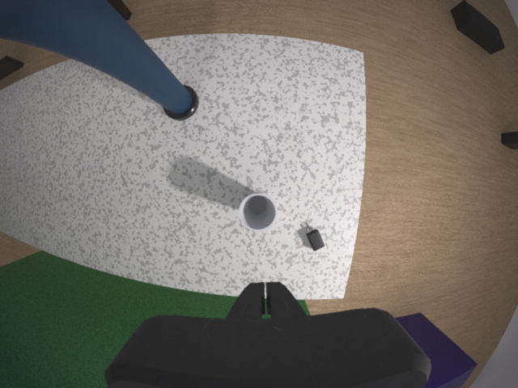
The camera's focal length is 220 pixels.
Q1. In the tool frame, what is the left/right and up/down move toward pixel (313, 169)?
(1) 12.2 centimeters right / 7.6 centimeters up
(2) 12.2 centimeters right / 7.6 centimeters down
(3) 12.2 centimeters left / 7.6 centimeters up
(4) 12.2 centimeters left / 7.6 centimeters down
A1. 1

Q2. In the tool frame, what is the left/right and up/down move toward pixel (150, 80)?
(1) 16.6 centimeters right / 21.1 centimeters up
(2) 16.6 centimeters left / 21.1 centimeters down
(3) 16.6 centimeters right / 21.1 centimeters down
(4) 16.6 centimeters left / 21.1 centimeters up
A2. 4

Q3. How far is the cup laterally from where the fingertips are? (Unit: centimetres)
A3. 1.0 centimeters left

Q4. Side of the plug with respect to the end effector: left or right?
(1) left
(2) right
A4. 2

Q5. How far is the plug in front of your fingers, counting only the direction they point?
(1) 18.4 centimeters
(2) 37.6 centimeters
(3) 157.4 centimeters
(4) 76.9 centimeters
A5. 2

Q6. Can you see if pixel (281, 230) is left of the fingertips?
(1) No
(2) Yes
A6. 1

